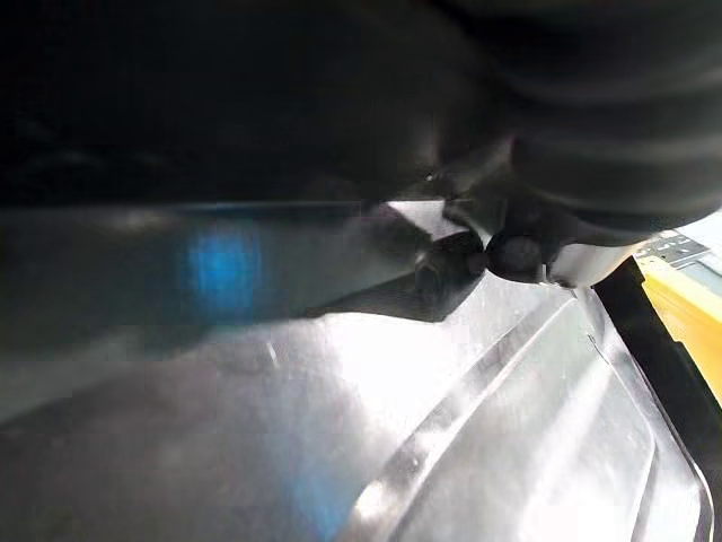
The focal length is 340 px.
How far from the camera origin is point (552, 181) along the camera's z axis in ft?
0.321

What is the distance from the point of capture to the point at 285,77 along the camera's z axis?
7.6 centimetres

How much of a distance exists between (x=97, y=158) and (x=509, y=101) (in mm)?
98

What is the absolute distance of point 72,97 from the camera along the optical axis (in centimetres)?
6.8

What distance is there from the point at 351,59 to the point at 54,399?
3.82 inches

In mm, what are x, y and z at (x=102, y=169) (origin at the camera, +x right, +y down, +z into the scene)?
(-64, -26, 82)

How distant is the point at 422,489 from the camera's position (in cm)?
11.9

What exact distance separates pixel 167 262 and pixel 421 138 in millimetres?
80

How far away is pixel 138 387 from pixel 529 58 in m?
0.108

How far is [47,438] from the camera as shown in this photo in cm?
7.0

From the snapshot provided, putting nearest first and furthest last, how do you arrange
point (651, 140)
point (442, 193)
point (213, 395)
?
point (651, 140) < point (213, 395) < point (442, 193)

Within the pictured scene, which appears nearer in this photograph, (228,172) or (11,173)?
(11,173)

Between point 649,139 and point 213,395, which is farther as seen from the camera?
point 213,395

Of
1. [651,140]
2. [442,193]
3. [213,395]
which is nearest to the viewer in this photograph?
[651,140]

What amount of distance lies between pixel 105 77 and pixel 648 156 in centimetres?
10.9

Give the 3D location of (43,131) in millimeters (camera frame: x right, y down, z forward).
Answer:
(-70, -32, 72)

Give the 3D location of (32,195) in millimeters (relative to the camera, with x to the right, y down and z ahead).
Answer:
(-76, -19, 76)

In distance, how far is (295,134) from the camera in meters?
0.092

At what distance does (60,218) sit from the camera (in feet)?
0.259

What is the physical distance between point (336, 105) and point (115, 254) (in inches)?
2.61

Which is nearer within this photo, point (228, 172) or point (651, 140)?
point (651, 140)

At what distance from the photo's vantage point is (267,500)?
0.090m

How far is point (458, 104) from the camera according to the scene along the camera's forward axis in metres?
0.088
